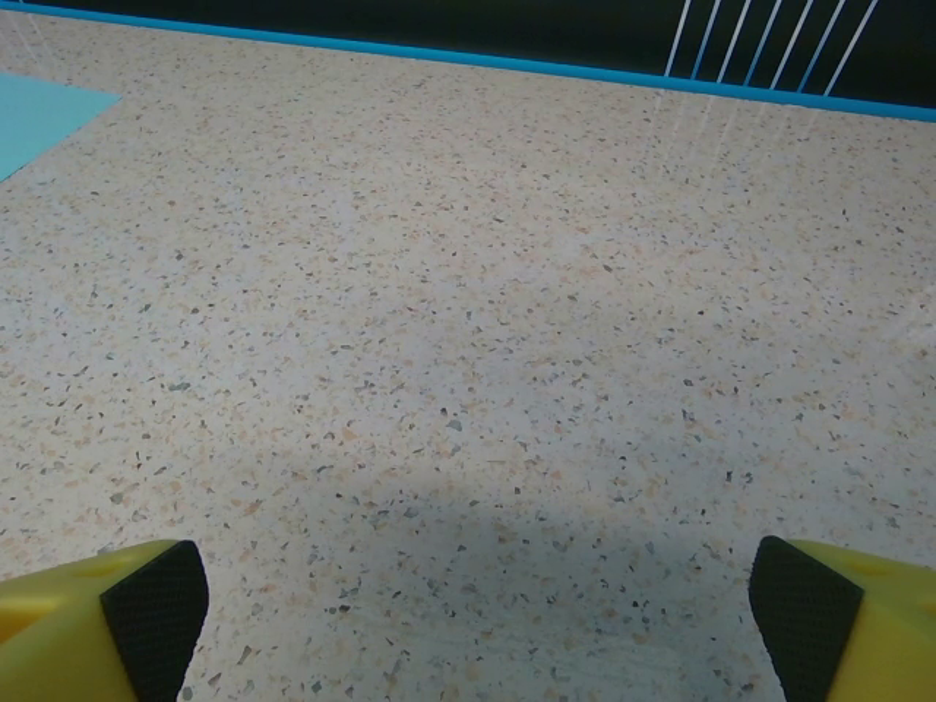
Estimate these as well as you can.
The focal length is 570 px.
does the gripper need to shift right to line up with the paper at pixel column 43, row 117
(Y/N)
N
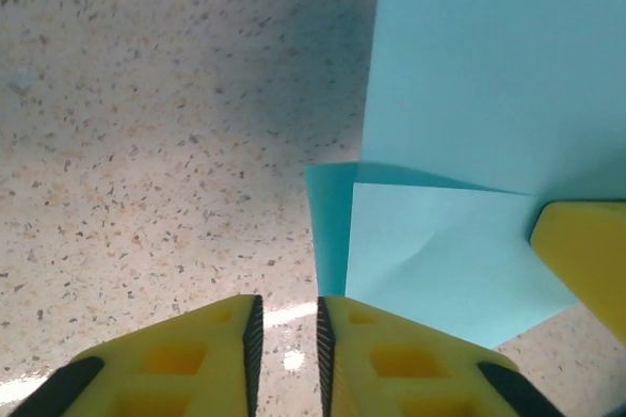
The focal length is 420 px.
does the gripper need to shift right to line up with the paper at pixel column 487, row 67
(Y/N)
Y
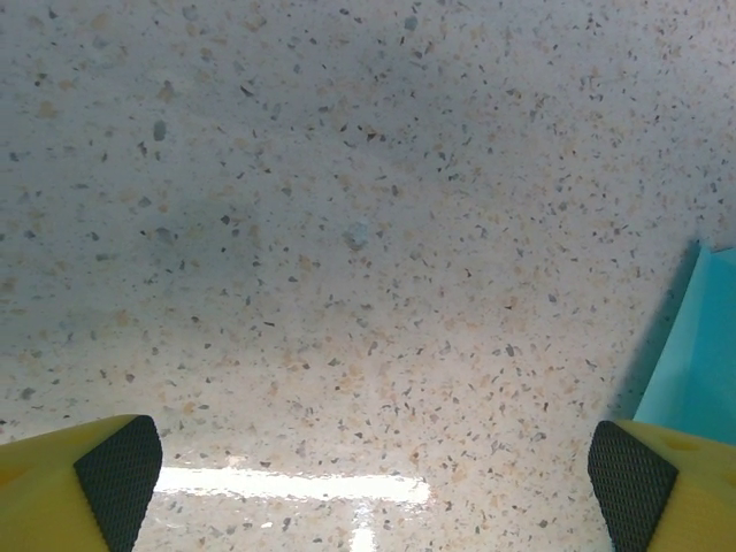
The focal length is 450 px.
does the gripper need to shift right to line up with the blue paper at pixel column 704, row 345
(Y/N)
Y
